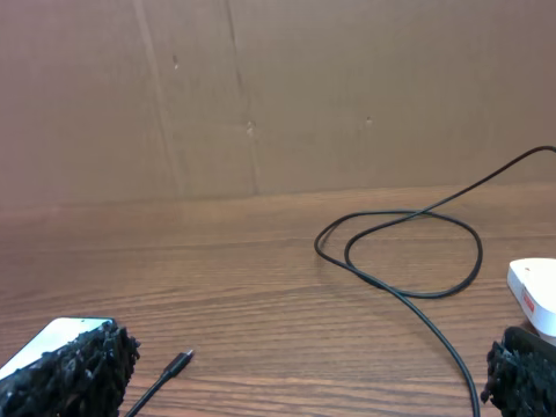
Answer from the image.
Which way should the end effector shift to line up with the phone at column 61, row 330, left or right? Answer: left
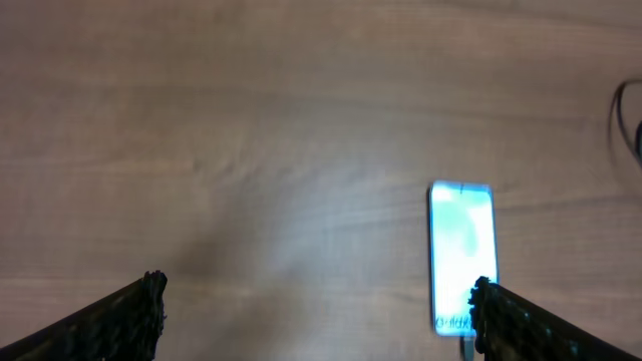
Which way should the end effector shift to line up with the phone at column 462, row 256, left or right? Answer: right
